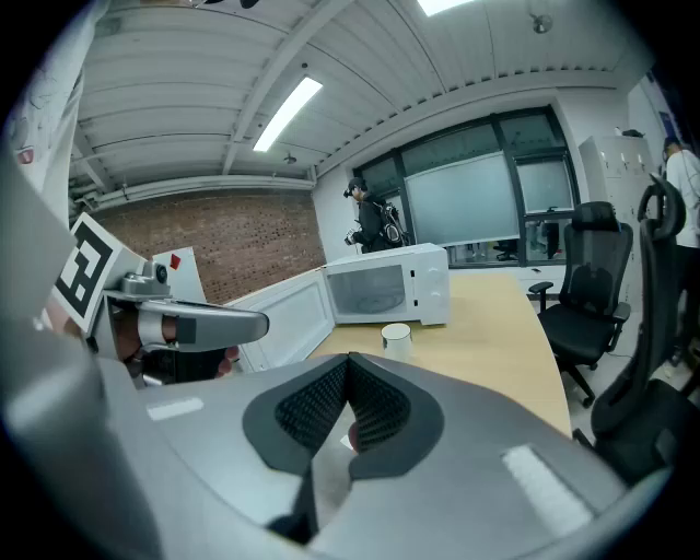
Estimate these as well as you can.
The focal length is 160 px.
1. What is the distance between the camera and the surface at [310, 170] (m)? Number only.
2.63
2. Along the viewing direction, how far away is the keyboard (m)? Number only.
Can't see any keyboard.
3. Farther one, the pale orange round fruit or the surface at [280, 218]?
Not in this picture.
